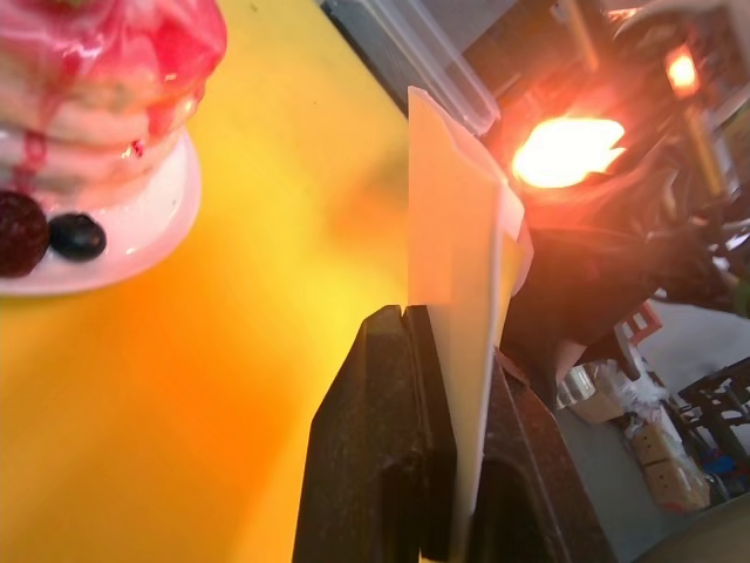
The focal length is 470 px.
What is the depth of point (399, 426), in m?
0.061
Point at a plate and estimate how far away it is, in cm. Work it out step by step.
Location: (149, 223)
Edges: (90, 209), (140, 272)
Size in the image = sqrt((140 - 90)^2 + (272 - 209)^2) = 80 px
Actual size ≈ 2.1 cm
Distance from the camera = focal length * actual size / size in the image = 470 * 2.1 / 80 = 12.3 cm
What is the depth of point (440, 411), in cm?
6.3
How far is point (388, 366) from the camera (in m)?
0.069
